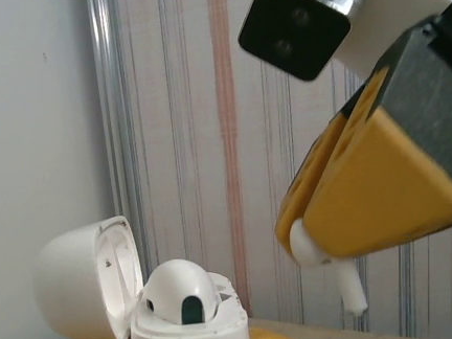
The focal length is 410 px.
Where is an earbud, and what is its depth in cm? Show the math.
Pixel: (180, 294)
Endpoints: (150, 277), (216, 310)
Size in the image = sqrt((216 - 150)**2 + (310 - 277)**2) = 74 px
Physical size ~ 1.3 cm
Distance from the camera = focal length * physical size / size in the image = 410 * 1.3 / 74 = 7.2 cm
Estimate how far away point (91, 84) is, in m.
0.917
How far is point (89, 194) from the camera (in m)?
0.908
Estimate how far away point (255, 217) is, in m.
0.797
